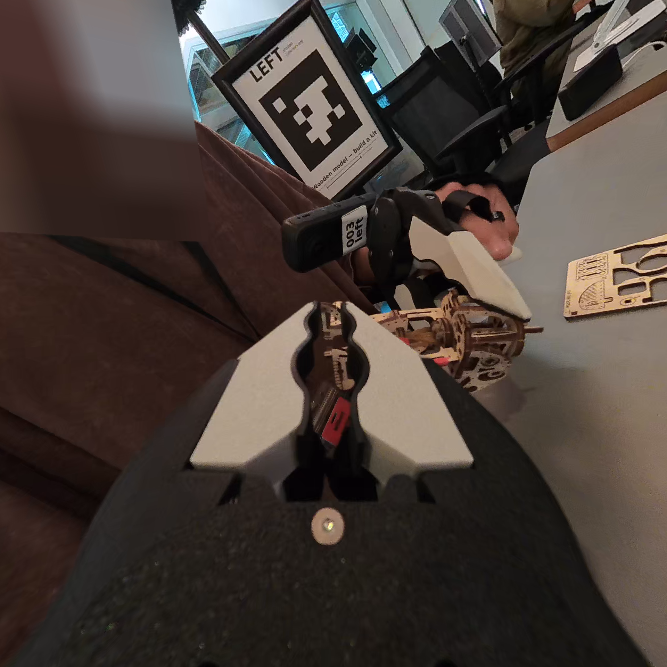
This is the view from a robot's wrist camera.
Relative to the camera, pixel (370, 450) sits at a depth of 70 millimetres.
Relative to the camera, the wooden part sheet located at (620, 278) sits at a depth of 257 millimetres.
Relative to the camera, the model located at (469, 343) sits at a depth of 145 millimetres.
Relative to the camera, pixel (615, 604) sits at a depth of 135 millimetres.
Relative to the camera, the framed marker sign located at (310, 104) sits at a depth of 554 millimetres.
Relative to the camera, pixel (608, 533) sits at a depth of 153 millimetres.
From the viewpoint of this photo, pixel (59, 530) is 194 millimetres away.
